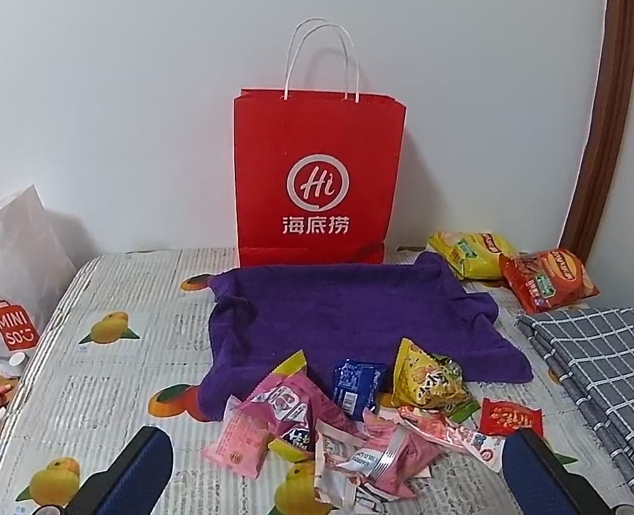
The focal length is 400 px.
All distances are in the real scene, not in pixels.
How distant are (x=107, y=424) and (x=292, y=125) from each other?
41.3 centimetres

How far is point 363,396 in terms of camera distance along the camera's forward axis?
1.234 feet

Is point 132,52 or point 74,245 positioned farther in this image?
point 74,245

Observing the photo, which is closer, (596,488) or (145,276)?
(596,488)

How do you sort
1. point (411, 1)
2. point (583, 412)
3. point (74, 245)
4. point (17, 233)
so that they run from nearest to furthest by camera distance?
point (583, 412) → point (17, 233) → point (411, 1) → point (74, 245)

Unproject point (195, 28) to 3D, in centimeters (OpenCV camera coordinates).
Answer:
(-18.7, -35.9, 51.8)

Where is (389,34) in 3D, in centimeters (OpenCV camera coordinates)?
(10.9, -36.3, 55.9)

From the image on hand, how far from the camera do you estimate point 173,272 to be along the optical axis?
0.61 metres

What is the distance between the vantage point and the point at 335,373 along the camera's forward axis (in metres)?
0.39

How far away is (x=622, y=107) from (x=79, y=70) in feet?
3.24

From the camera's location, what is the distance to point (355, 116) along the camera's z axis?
0.50 meters

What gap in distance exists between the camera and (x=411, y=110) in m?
0.62

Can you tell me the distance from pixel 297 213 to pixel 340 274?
10.8 centimetres

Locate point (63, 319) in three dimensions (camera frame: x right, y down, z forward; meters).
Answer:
(-0.370, 0.075, 0.488)

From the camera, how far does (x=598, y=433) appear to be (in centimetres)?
33.9

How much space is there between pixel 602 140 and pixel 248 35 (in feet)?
2.28

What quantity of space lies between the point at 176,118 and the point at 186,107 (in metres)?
0.02

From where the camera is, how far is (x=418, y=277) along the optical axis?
0.59m

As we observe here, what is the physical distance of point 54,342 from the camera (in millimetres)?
443

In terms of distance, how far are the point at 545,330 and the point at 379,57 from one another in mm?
483

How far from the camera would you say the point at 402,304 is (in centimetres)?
55.5

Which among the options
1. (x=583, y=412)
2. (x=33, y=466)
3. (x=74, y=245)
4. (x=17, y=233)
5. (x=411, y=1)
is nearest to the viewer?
(x=33, y=466)

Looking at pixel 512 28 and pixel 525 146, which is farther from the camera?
pixel 525 146
